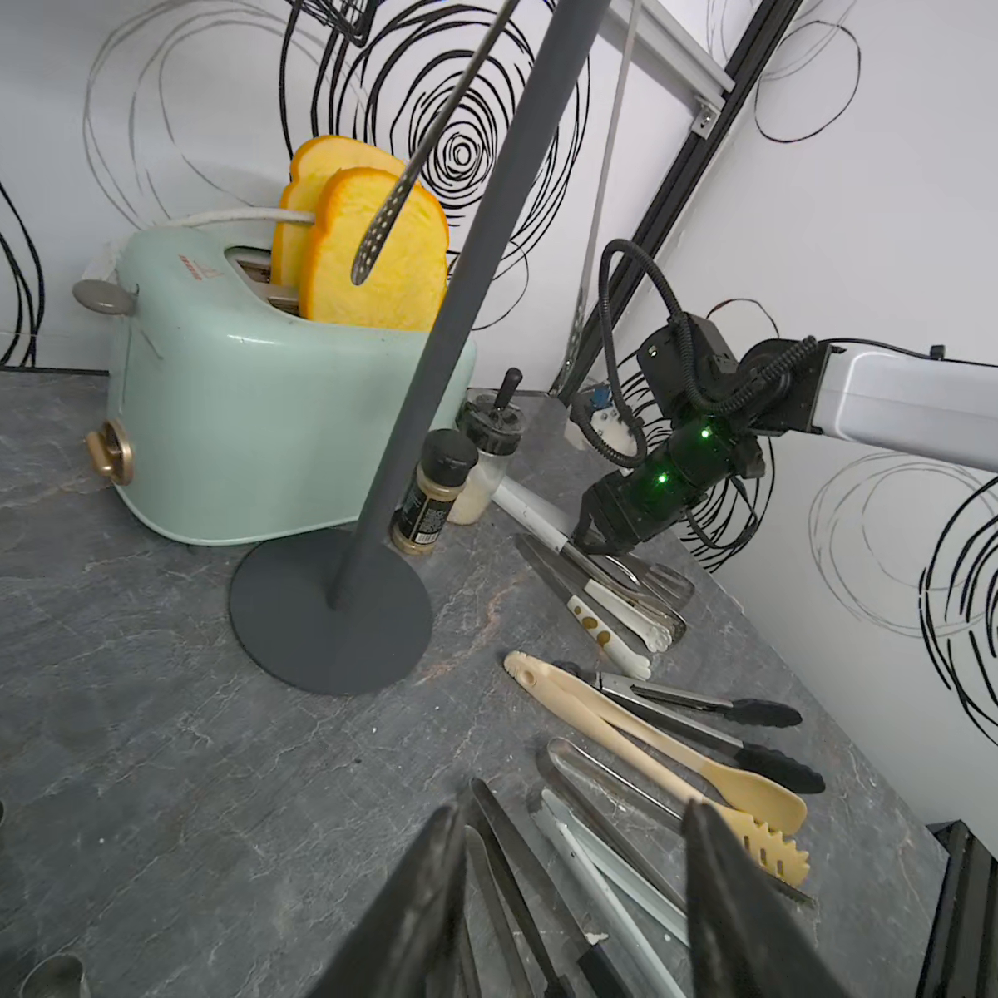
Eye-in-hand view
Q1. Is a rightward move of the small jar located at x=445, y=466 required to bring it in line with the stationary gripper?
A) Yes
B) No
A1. A) Yes

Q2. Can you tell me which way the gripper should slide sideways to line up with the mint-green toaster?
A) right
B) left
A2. B) left

